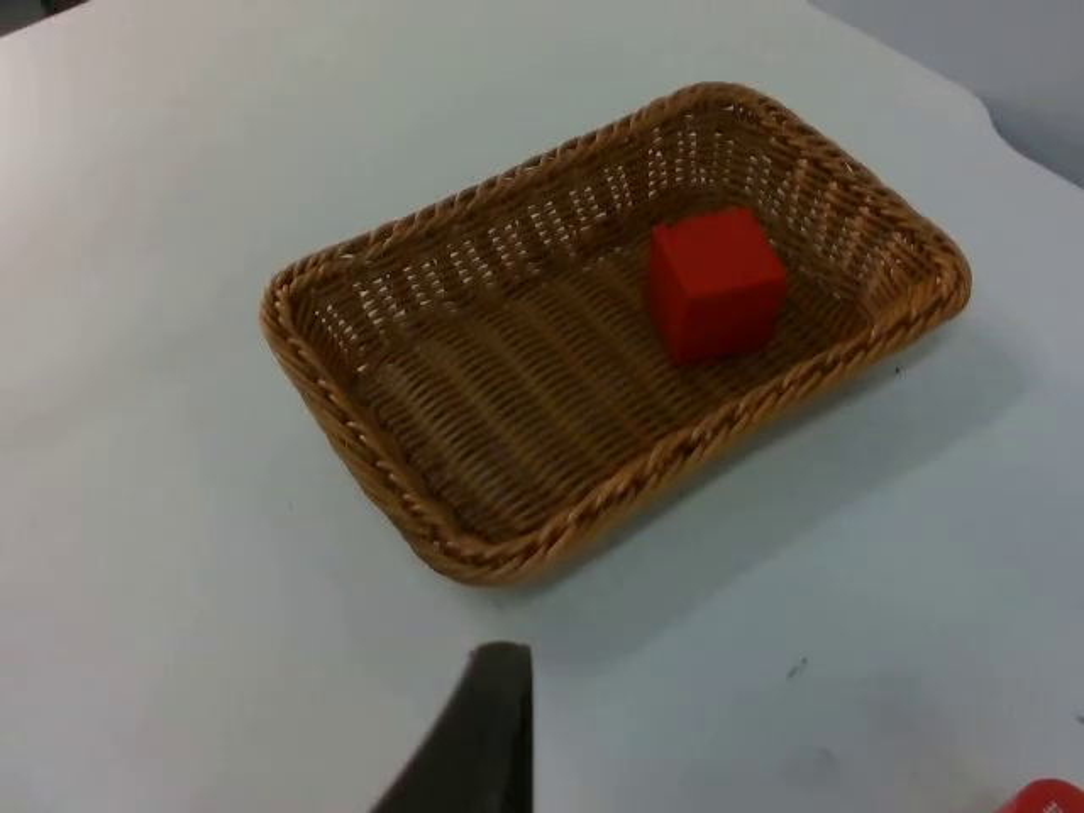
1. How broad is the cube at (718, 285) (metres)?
0.07 metres
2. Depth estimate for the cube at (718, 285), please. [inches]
18 inches
